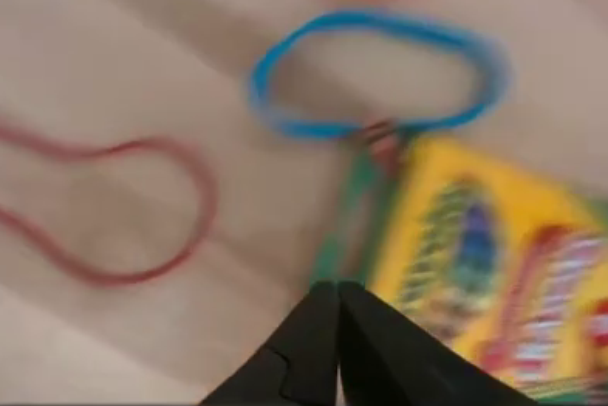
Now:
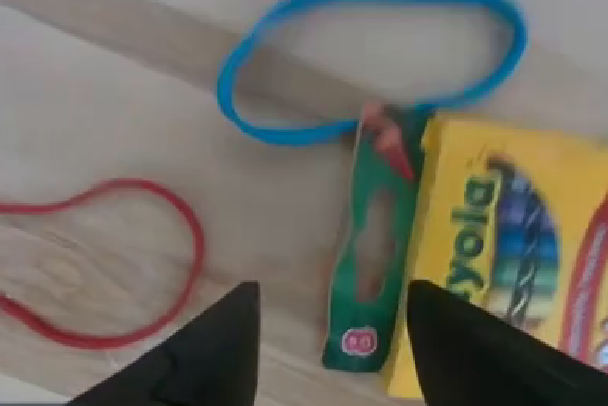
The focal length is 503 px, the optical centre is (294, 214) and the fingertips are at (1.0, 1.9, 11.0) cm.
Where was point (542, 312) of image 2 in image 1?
[479, 307]
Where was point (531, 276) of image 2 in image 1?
[475, 277]
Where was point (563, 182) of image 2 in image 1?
[514, 206]
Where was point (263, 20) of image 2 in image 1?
[297, 32]
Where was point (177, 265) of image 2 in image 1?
[185, 222]
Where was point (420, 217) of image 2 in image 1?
[392, 215]
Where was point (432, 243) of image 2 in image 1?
[400, 238]
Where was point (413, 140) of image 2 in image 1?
[398, 151]
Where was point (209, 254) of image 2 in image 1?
[216, 217]
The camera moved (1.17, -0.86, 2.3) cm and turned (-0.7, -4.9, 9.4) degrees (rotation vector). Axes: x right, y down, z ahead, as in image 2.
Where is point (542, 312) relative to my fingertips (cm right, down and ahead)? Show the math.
Match in image 1: (479, 307)
Lens distortion: small
Corrected for the turn = (479, 307) rotated by (0.7, 4.9, -9.4) degrees = (542, 268)
Disparity in y = 268 - 312 = -44 px
Pixels from centre = 268 - 214 = 54 px
Depth = (focal length × move down - pixels from centre × move ahead) / disparity = (503 × (-0.86) - 54 × 2.3) / (-44) = (-432.58 - 124.2) / (-44) = -556.78 / (-44) = 12.7 cm
Right of the camera = (x - centre x) × depth / focal length = (542 - 294) × 12.7 / 503 = 6.3 cm
Down from the camera = (y - centre y) × depth / focal length = (312 - 214) × 12.7 / 503 = 2.5 cm
Offset = (right, down, depth) - fingertips = (6.3, 2.5, 12.7) - (1.0, 1.9, 11.0) = (5.3, 0.6, 1.7) cm
Is that point where the fingertips would close? no
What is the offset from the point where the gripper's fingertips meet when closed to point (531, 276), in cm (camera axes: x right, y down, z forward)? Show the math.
Match in image 1: (475, 277)
Lens distortion: small
Corrected for the turn = (475, 277) rotated by (0.7, 4.9, -9.4) degrees = (533, 238)
Disparity in y = 238 - 276 = -38 px
Pixels from centre = 238 - 214 = 24 px
Depth = (focal length × move down - pixels from centre × move ahead) / disparity = (503 × (-0.86) - 24 × 2.3) / (-38) = (-432.58 - 55.2) / (-38) = -487.78 / (-38) = 12.8 cm
Right of the camera = (x - centre x) × depth / focal length = (531 - 294) × 12.8 / 503 = 6.0 cm
Down from the camera = (y - centre y) × depth / focal length = (276 - 214) × 12.8 / 503 = 1.6 cm
Offset = (right, down, depth) - fingertips = (6.0, 1.6, 12.8) - (1.0, 1.9, 11.0) = (5.0, -0.3, 1.8) cm
Is that point where the fingertips would close? no
